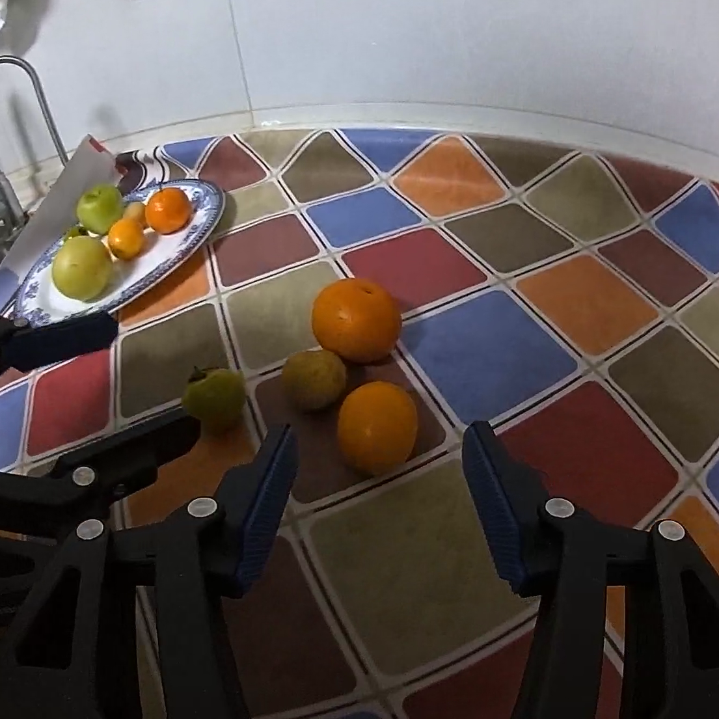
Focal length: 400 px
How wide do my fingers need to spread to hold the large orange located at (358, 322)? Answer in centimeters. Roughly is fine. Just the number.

4

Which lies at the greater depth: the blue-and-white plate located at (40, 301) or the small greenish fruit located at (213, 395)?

blue-and-white plate

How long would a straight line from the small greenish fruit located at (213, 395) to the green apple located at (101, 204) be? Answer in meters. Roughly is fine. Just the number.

0.28

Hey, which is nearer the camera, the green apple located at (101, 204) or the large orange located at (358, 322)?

large orange

